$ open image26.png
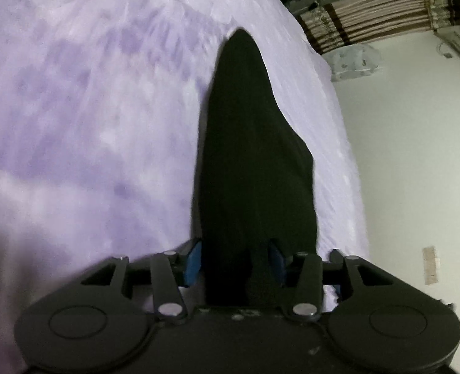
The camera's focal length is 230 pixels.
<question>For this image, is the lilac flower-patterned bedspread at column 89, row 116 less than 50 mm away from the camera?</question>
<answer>no</answer>
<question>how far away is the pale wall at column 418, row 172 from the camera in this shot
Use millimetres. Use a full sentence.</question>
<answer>The distance between the camera and the pale wall at column 418, row 172 comes out to 1285 mm.</answer>
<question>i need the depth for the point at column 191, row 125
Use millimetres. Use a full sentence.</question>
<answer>Along the camera's viewing axis, the point at column 191, row 125 is 200 mm out.</answer>
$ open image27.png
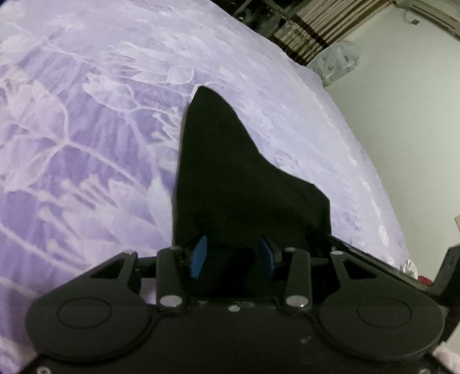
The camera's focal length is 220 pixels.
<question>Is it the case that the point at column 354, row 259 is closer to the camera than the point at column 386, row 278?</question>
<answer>no</answer>
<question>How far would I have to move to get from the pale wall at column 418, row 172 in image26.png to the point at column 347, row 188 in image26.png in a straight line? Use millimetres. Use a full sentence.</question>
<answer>The distance separating the pale wall at column 418, row 172 in image26.png and the point at column 347, row 188 in image26.png is roughly 1165 mm.</answer>
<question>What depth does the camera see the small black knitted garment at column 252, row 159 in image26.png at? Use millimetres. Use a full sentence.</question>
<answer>The small black knitted garment at column 252, row 159 in image26.png is at a depth of 221 mm.</answer>
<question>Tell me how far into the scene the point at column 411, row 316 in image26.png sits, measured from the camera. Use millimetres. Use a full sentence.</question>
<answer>The point at column 411, row 316 in image26.png is at a depth of 43 mm.</answer>
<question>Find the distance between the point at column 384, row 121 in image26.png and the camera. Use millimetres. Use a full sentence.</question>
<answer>The point at column 384, row 121 in image26.png has a depth from the camera of 1536 mm.</answer>
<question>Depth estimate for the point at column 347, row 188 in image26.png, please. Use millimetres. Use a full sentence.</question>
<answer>The distance between the camera and the point at column 347, row 188 in image26.png comes out to 706 mm.</answer>
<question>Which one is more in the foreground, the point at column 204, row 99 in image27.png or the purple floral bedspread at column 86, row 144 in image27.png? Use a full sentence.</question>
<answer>Of the point at column 204, row 99 in image27.png and the purple floral bedspread at column 86, row 144 in image27.png, the lower depth value goes to the purple floral bedspread at column 86, row 144 in image27.png.</answer>
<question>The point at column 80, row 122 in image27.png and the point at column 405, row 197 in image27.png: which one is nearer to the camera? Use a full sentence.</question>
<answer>Between the point at column 80, row 122 in image27.png and the point at column 405, row 197 in image27.png, the one more in the foreground is the point at column 80, row 122 in image27.png.</answer>
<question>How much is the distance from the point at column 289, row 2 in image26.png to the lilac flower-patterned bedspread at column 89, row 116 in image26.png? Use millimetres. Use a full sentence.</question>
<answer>Measured point to point, the point at column 289, row 2 in image26.png and the lilac flower-patterned bedspread at column 89, row 116 in image26.png are 2733 mm apart.</answer>
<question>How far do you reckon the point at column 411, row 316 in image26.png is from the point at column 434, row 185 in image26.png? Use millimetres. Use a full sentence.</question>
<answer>The vector from the point at column 411, row 316 in image26.png to the point at column 434, row 185 in image26.png has a length of 1832 mm.</answer>
